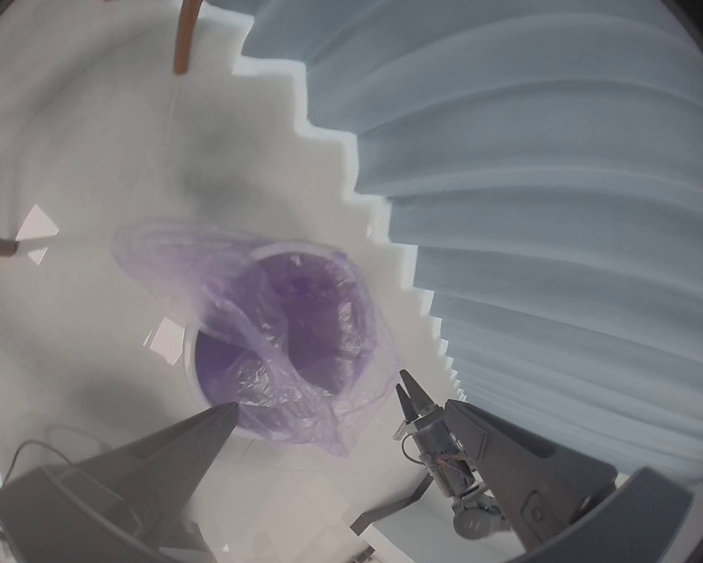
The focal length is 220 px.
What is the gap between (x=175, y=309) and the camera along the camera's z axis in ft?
1.010

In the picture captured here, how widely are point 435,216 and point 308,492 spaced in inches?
39.03

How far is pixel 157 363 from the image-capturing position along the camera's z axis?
286 millimetres

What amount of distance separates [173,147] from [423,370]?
1.157 metres

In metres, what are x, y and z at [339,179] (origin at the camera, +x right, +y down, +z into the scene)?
(-0.026, -0.249, 0.510)

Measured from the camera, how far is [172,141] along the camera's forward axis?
10.37 inches

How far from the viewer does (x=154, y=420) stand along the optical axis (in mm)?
274

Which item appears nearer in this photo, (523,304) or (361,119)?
(361,119)

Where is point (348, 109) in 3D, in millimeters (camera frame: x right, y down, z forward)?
(-2, -332, 364)

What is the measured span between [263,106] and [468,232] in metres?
0.496

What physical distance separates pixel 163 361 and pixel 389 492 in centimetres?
165.5

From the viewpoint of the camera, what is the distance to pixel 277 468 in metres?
0.481

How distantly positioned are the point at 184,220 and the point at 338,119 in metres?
0.360

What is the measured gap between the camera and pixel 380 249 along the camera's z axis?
65.0 cm

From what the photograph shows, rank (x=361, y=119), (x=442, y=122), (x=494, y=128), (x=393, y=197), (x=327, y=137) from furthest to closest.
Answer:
(x=393, y=197)
(x=327, y=137)
(x=361, y=119)
(x=442, y=122)
(x=494, y=128)

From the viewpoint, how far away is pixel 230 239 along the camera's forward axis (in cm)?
36.4

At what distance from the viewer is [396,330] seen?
76.5 cm

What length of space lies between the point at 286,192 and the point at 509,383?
1244mm

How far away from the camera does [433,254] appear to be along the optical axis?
65.4 centimetres

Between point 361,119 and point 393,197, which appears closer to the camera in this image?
point 361,119

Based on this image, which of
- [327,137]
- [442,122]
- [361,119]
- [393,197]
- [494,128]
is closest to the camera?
[494,128]

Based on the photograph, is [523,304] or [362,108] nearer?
[362,108]

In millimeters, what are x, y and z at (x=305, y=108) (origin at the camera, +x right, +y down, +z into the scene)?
(-96, -390, 415)
